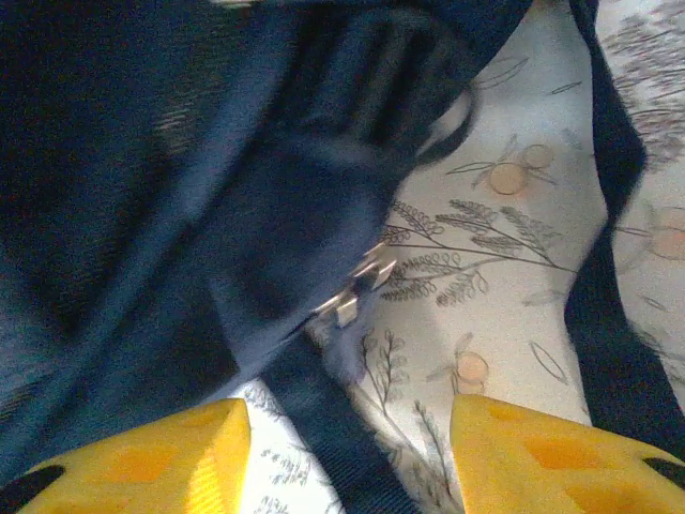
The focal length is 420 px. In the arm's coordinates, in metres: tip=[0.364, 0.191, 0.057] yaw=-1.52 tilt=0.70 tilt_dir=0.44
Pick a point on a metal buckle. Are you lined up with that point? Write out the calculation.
Metal buckle: pixel (359, 283)
Where the gripper would land if lowered vertically: (390, 393)
Gap right in the image ~ -0.008 m
Gap up in the image ~ 0.035 m
Image right, in the arm's axes = (cos(yaw), sin(yaw)) = (cos(-1.52), sin(-1.52)) = (0.051, -0.999)
Image up, in the arm's axes = (-sin(yaw), cos(yaw)) = (0.999, 0.051)
Move = gap right * image right + gap up * image up = -0.008 * (0.051, -0.999) + 0.035 * (0.999, 0.051) = (0.035, 0.010) m
New position = tip + move = (0.364, 0.191) + (0.035, 0.010) = (0.399, 0.201) m
Distance to move = sqrt(0.035**2 + 0.010**2) = 0.036 m
Lined up (within 0.02 m)? 0.036 >= 0.02, so no
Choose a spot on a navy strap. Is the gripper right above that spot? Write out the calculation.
Navy strap: pixel (326, 423)
Where the gripper would land if lowered vertically: (390, 393)
Gap right in the image ~ -0.022 m
Gap up in the image ~ -0.010 m
Image right, in the arm's axes = (cos(yaw), sin(yaw)) = (cos(-1.52), sin(-1.52)) = (0.051, -0.999)
Image up, in the arm's axes = (-sin(yaw), cos(yaw)) = (0.999, 0.051)
Move = gap right * image right + gap up * image up = -0.022 * (0.051, -0.999) + (-0.010) * (0.999, 0.051) = (-0.011, 0.021) m
New position = tip + move = (0.364, 0.191) + (-0.011, 0.021) = (0.353, 0.212) m
Distance to move = sqrt((-0.011)**2 + 0.021**2) = 0.024 m
Lined up (within 0.02 m)? 0.024 >= 0.02, so no
